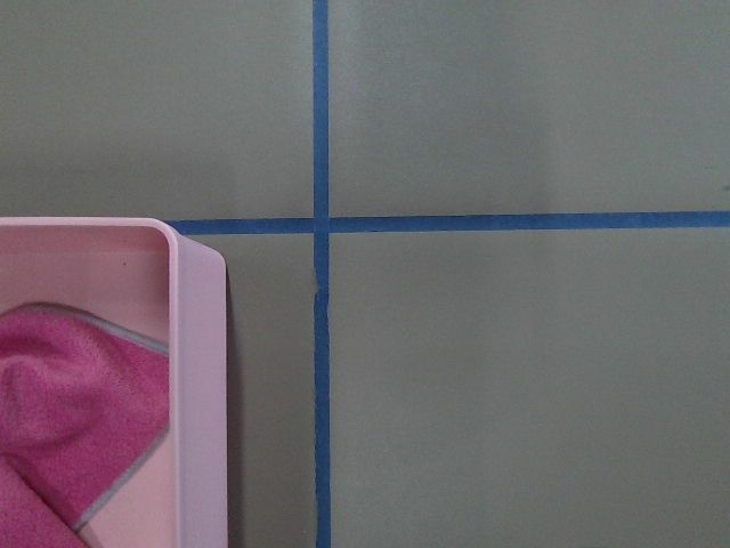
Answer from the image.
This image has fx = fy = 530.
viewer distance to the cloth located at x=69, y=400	332 millimeters
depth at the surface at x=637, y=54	345 millimeters
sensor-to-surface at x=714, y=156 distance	342 millimeters
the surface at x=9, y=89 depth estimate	362 millimeters
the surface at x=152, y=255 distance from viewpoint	355 millimeters
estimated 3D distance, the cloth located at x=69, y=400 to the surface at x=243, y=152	194 millimeters
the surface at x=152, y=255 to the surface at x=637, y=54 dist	348 millimeters
